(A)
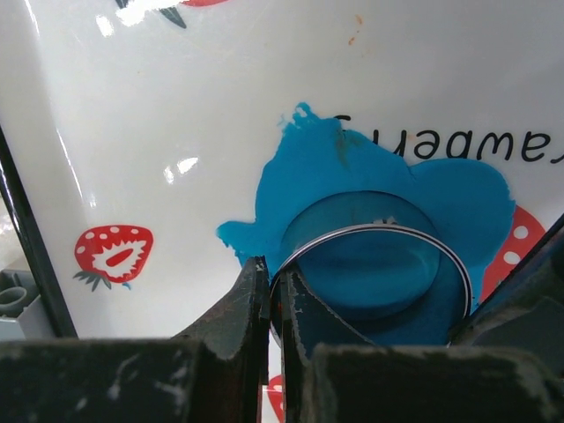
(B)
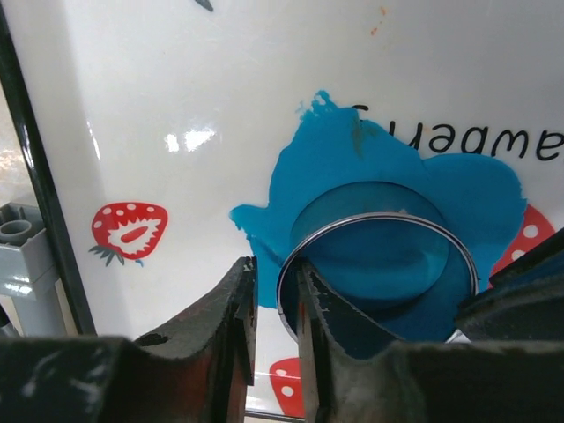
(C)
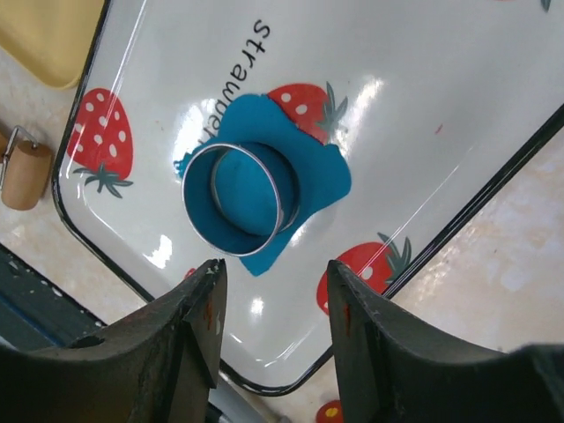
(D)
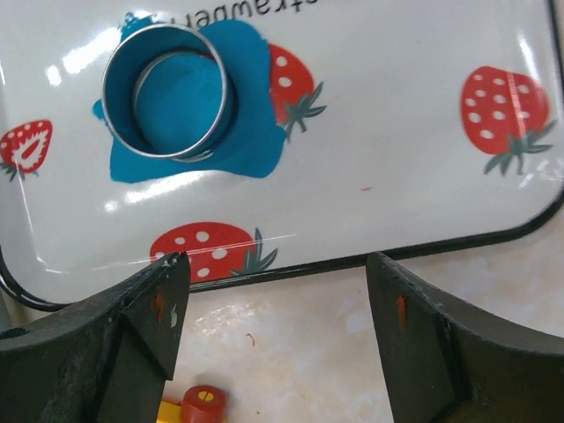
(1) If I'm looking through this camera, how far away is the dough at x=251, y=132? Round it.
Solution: approximately 23 centimetres
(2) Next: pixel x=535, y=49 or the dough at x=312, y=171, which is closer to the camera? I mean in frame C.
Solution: pixel x=535, y=49
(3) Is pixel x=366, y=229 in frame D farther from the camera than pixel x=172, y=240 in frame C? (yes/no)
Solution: no
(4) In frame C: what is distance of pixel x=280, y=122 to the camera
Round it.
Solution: approximately 24 centimetres
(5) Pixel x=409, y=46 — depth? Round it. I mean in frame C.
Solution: approximately 21 centimetres
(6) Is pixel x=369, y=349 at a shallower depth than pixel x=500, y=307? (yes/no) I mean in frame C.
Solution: yes
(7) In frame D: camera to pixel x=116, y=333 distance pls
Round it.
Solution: approximately 9 centimetres
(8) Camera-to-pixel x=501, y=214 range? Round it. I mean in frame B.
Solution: approximately 15 centimetres
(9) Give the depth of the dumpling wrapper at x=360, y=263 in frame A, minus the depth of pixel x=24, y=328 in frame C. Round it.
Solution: -28 centimetres
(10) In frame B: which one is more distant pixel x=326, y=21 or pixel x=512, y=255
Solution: pixel x=512, y=255
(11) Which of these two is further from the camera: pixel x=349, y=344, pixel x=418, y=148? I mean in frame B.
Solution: pixel x=418, y=148
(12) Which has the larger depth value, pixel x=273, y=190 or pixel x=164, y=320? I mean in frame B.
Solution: pixel x=164, y=320
